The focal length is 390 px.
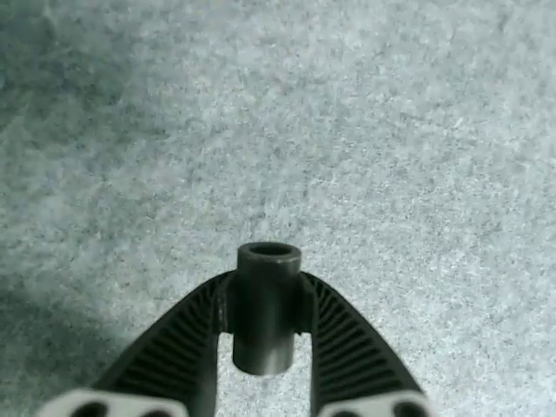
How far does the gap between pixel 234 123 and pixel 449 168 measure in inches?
5.62

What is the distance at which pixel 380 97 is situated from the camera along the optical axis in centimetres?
24.5

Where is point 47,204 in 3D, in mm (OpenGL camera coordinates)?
(-130, 2, -214)

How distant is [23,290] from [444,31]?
0.292 meters

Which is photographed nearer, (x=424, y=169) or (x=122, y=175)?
(x=122, y=175)

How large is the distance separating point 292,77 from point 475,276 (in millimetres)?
181

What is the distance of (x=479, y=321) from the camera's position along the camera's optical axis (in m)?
0.272

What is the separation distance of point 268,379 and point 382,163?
0.154 meters

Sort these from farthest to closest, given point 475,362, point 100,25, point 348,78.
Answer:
point 475,362
point 348,78
point 100,25

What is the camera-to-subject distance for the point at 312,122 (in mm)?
238

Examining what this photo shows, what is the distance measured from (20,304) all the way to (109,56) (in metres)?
0.144

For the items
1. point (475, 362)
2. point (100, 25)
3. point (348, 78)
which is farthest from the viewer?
point (475, 362)

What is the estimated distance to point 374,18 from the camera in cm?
23.9

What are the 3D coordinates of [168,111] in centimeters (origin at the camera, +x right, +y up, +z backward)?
(-6.7, 5.5, -22.1)

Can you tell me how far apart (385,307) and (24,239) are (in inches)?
8.55

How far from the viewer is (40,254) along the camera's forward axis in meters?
0.215

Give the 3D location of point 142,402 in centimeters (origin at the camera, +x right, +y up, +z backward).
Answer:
(-2.7, -3.7, -7.4)

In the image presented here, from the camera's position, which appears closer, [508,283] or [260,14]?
[260,14]

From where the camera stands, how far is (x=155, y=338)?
91 millimetres

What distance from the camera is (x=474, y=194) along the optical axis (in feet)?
0.864

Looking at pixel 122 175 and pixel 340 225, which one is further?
pixel 340 225

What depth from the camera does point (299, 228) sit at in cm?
24.2

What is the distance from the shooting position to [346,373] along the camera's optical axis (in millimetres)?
86
